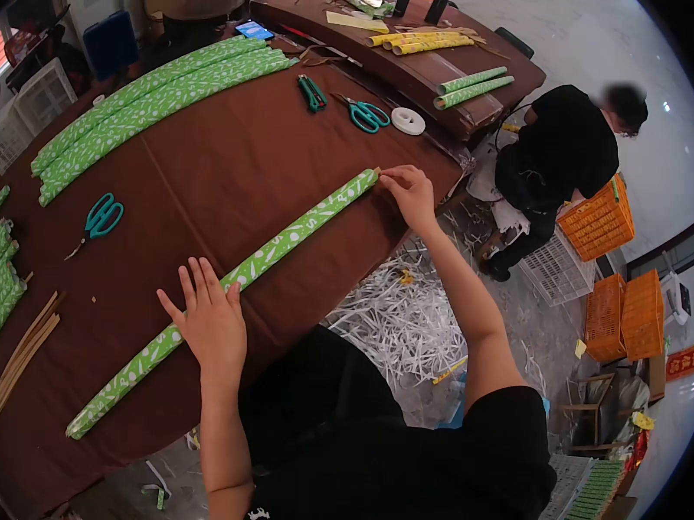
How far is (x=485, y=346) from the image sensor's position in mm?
338

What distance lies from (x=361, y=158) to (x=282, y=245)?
25.6cm

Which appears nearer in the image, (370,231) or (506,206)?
(370,231)

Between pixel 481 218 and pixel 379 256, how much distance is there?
4.573 feet

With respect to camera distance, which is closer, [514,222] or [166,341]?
[166,341]

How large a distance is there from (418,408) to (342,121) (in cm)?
120.5

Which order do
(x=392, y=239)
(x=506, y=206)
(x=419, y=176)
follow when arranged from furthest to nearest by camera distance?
(x=506, y=206)
(x=392, y=239)
(x=419, y=176)

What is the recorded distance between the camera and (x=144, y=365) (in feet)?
0.843

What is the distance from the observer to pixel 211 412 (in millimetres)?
264

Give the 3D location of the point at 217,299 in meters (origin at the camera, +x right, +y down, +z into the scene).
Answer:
(-0.160, 0.049, 0.300)

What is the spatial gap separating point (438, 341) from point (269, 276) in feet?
3.364

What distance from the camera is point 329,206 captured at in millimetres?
398

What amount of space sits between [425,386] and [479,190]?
0.942 metres

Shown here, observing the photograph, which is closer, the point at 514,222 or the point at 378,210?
the point at 378,210

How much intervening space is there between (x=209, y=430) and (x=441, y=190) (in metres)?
0.598

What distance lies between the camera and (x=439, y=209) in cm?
146.6

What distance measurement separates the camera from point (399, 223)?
1.512 feet

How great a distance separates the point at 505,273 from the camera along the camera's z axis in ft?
4.637

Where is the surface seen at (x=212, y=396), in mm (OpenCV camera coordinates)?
(-163, 171, 268)

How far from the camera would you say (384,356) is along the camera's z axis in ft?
3.657

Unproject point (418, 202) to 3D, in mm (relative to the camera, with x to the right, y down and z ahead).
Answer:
(115, -91, 405)

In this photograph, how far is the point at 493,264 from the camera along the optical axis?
141.5 cm

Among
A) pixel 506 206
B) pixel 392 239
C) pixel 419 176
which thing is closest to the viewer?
pixel 419 176
